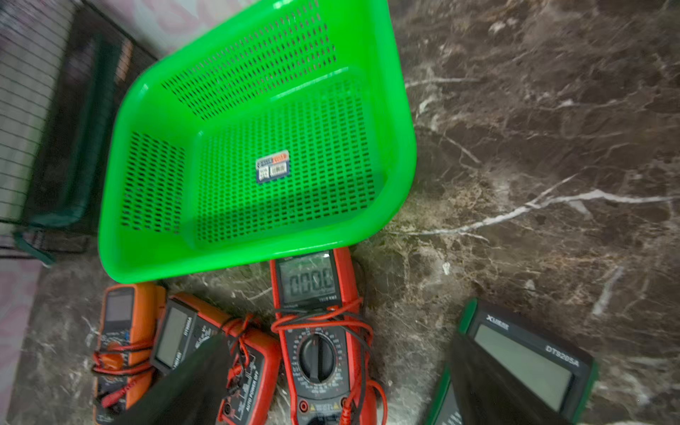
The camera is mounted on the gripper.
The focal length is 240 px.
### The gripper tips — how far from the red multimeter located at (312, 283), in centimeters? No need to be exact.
approx 13 cm

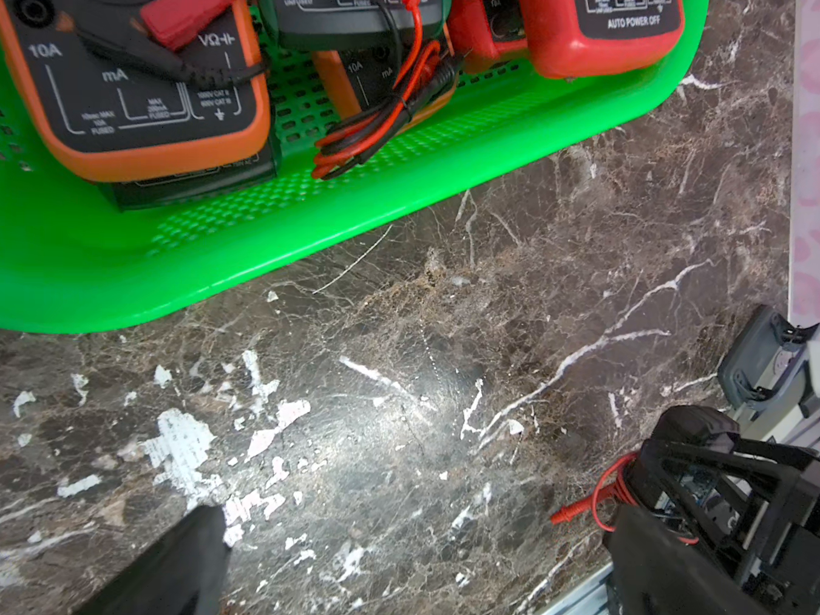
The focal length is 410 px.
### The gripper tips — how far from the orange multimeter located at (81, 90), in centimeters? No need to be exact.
approx 16 cm

